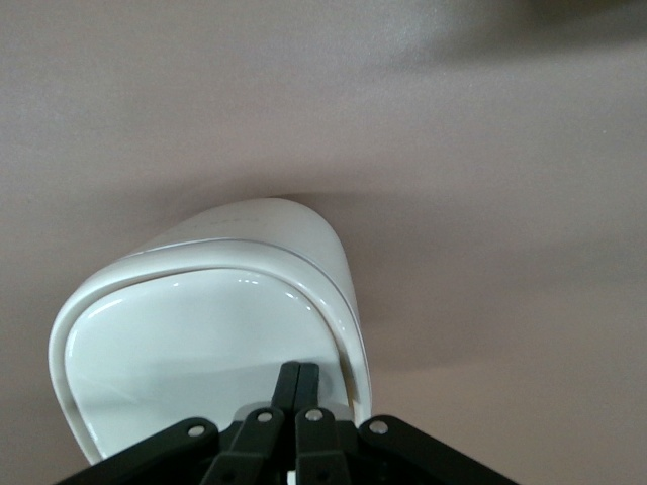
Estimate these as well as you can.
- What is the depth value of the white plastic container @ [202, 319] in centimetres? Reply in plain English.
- 14.9 cm, roughly.
